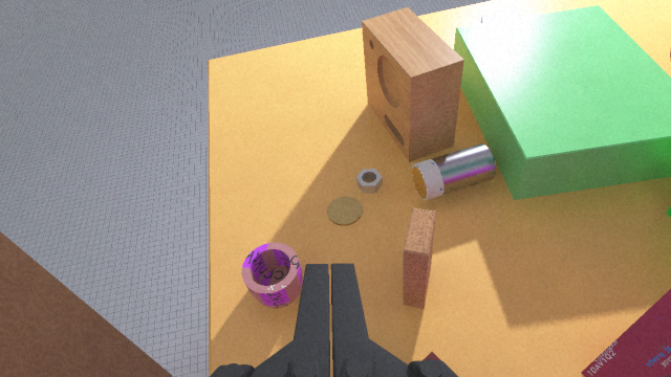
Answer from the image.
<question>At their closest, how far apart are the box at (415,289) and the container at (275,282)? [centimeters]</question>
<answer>6.1 cm</answer>
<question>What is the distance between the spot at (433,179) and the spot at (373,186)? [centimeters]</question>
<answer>4.3 cm</answer>
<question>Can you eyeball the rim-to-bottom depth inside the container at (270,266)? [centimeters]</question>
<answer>2.1 cm</answer>
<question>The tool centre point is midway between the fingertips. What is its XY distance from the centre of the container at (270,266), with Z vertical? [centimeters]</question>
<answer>8.8 cm</answer>
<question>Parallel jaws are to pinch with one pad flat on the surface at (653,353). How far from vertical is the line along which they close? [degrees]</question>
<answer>57 deg</answer>
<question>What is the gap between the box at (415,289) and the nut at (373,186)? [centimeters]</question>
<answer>6.3 cm</answer>
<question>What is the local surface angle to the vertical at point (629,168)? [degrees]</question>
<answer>0 deg</answer>
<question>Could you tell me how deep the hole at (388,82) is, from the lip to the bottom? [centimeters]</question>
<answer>0.4 cm</answer>
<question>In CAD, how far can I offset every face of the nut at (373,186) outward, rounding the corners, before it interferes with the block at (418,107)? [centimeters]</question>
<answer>2.8 cm</answer>
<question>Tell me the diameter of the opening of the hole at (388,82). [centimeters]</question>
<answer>3.8 cm</answer>
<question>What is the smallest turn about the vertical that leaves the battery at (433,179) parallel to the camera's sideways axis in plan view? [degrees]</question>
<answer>17 deg</answer>
